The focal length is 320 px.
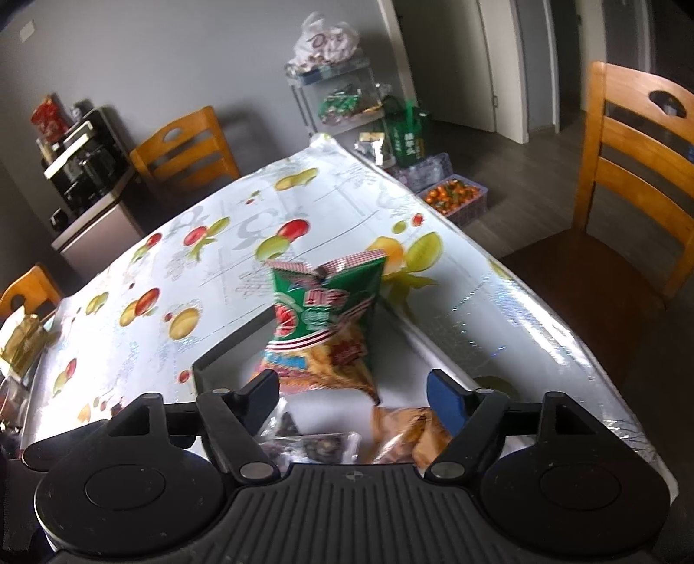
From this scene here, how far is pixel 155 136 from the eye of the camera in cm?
106.8

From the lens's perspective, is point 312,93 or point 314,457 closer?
point 314,457

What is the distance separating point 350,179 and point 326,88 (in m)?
1.01

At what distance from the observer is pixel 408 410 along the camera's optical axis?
0.19m

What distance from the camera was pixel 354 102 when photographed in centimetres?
121.2

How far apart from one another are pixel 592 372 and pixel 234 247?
1.583 feet

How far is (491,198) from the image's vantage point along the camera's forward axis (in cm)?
156.4

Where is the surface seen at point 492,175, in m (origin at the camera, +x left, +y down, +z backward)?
(-0.818, -0.718, -1.699)

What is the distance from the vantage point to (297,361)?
234 millimetres

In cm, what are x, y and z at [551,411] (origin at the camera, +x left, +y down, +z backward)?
(-5.4, 3.2, -7.3)

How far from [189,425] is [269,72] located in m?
1.50

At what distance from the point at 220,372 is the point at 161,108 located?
137.7 centimetres

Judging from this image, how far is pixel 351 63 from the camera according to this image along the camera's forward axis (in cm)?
105.0

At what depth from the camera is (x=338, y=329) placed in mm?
236

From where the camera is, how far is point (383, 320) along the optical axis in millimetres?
292

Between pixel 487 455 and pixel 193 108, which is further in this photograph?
pixel 193 108

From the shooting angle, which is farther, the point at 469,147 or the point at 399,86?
the point at 469,147
